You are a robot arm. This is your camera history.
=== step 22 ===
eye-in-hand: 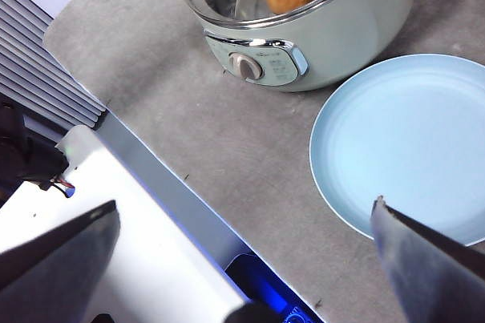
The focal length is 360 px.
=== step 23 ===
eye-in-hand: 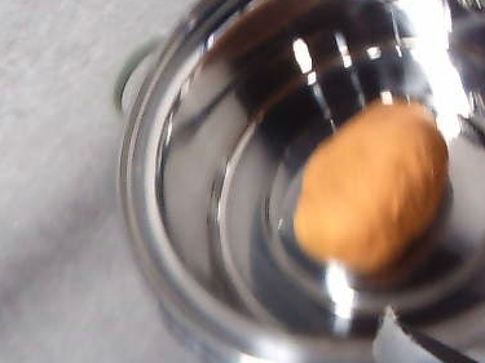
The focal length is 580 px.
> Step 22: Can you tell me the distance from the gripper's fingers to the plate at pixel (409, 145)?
11.1 inches
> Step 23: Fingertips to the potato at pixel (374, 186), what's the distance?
6.9 inches
